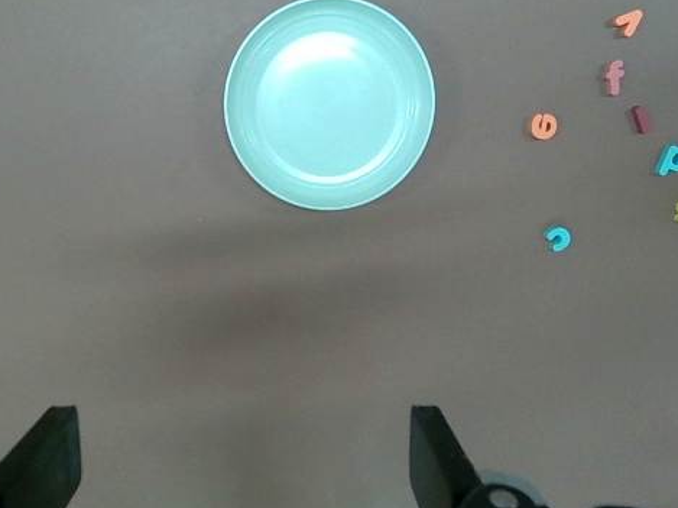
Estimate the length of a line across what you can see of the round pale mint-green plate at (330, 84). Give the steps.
Physical size ≈ 19.7 cm
Edges: (224, 102), (434, 102)
Size in pixels = 434 − 224 = 210 px
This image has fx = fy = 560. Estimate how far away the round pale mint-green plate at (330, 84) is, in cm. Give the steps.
Distance from the camera = focal length × physical size ÷ size in pixels = 560 × 19.7 ÷ 210 = 52.5 cm
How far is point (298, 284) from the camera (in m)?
0.58
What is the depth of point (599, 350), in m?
0.60
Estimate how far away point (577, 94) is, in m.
0.55
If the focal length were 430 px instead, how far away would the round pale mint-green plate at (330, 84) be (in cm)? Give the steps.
Distance from the camera = focal length × physical size ÷ size in pixels = 430 × 19.7 ÷ 210 = 40.3 cm
